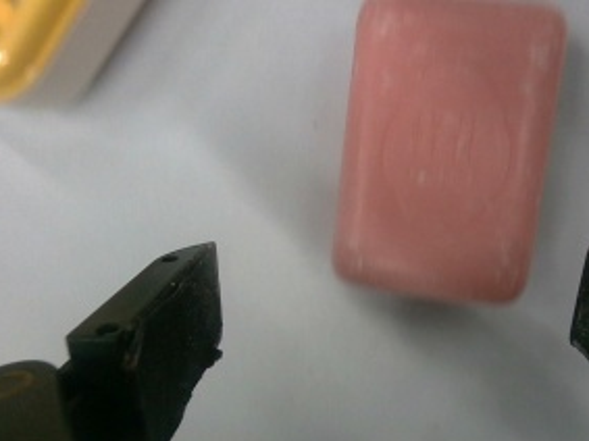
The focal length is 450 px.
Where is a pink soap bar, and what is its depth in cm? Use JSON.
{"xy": [450, 146], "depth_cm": 11.3}
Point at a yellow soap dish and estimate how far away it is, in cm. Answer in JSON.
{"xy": [9, 40], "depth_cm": 11.2}
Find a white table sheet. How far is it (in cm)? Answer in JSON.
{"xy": [254, 414], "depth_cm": 16.2}
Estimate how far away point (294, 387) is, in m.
0.159
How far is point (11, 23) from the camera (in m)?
0.112
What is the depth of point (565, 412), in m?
0.151
